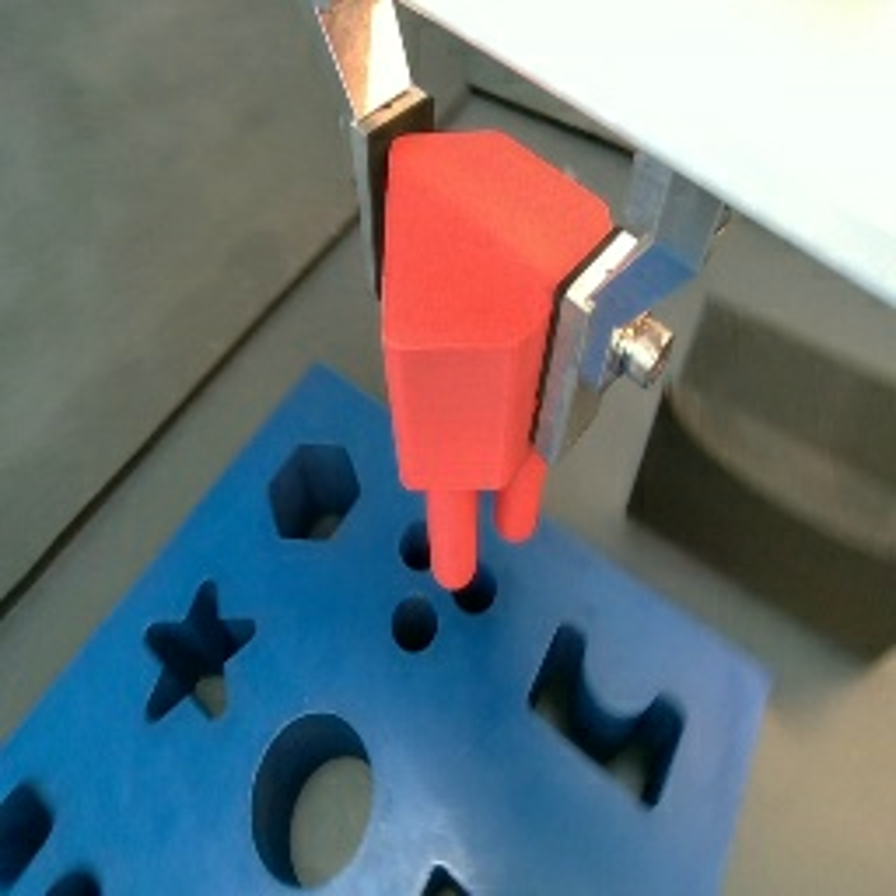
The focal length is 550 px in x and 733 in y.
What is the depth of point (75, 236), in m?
0.29
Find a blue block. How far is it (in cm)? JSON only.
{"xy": [495, 722], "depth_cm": 19.5}
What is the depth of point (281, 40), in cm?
36.9
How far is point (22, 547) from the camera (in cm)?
28.2
